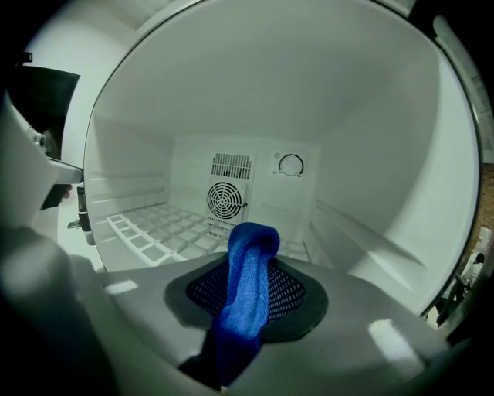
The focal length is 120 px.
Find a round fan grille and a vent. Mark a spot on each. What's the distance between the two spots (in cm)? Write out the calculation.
Round fan grille: pixel (225, 205), depth ≈ 24.0 cm
Vent: pixel (227, 165), depth ≈ 24.3 cm
Gap in the image plane ≈ 8.4 cm
Depth gap = 24.3 - 24.0 = 0.3 cm
Distance = sqrt(gap in the image plane^2 + depth gap^2) = sqrt(8.4^2 + 0.3^2) = 8.4 cm
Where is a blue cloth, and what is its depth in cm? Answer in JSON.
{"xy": [252, 244], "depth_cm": 8.9}
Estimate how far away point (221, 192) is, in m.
0.241
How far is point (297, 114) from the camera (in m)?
0.115
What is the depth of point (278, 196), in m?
0.222
